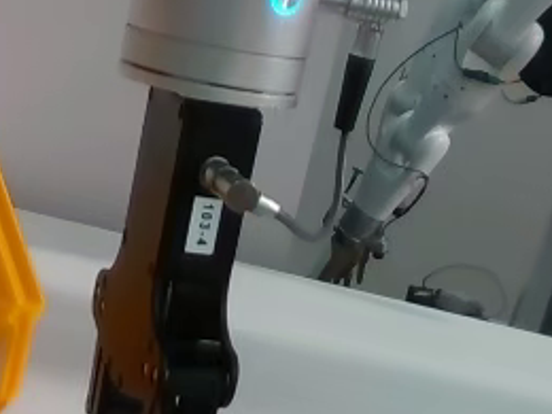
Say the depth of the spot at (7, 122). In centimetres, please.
It's roughly 82.6 centimetres from the lens.

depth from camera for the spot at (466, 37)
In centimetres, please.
Somewhere near 192.1 centimetres.

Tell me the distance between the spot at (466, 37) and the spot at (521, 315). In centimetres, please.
Around 54.2 centimetres.

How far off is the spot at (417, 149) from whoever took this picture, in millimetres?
Depth: 1966 millimetres.

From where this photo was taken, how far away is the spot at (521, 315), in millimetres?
Somewhere near 2219 millimetres.

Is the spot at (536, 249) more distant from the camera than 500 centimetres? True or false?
False

